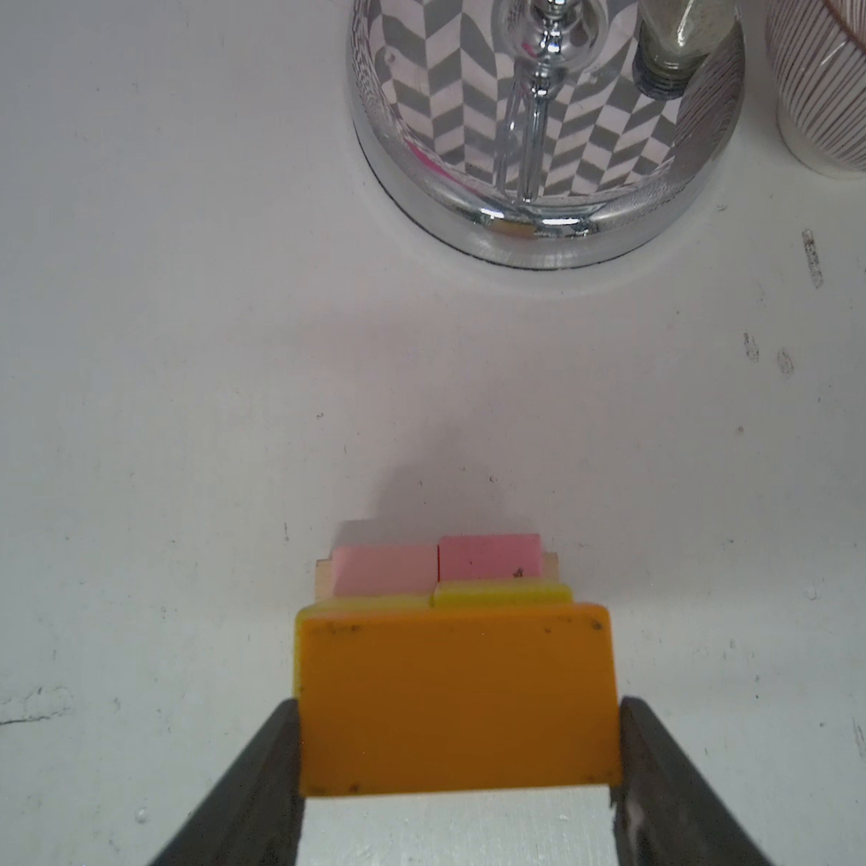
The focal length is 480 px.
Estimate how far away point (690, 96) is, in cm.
17.2
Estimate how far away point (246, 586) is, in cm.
16.3
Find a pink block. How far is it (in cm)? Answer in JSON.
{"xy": [384, 579], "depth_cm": 13.6}
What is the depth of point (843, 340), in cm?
17.4
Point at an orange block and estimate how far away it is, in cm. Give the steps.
Location: (447, 698)
Edge pixels: (299, 703), (616, 691)
Apparent size = sqrt((616 - 299)**2 + (703 - 691)**2) = 317 px
Actual size ~ 5.7 cm
Depth = focal length * actual size / apparent size = 480 * 5.7 / 317 = 8.6 cm
